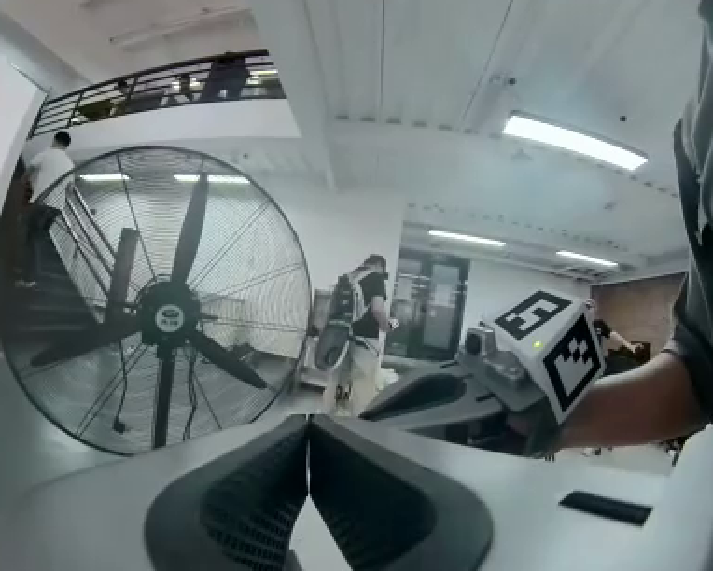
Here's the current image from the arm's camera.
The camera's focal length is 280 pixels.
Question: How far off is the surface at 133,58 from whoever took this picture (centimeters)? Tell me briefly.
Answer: From the lens, the surface at 133,58 is about 313.4 centimeters away.

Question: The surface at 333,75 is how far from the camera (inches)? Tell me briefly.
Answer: The distance between the lens and the surface at 333,75 is 74.3 inches.

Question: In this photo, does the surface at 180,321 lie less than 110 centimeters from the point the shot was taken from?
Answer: yes

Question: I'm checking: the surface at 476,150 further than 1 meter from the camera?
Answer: yes

